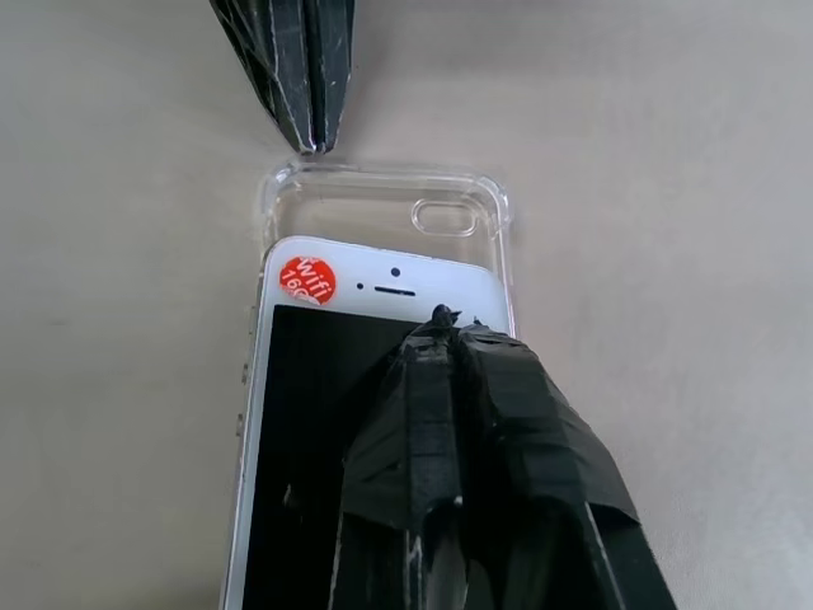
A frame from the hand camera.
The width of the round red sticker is 0.011 m.
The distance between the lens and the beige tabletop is 0.129 m.
